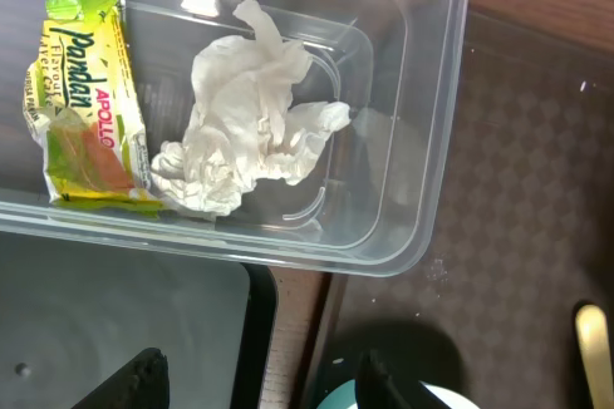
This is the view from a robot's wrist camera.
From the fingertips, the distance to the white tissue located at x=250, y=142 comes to one hundred thirty millimetres.
